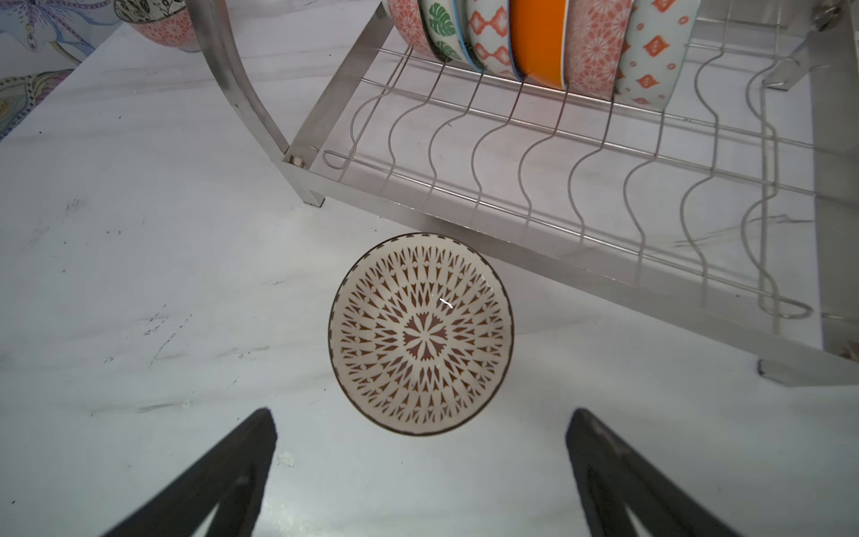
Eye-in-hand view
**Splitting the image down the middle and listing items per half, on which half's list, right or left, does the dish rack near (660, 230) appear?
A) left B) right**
B) right

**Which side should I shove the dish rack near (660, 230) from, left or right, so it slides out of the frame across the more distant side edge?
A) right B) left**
A) right

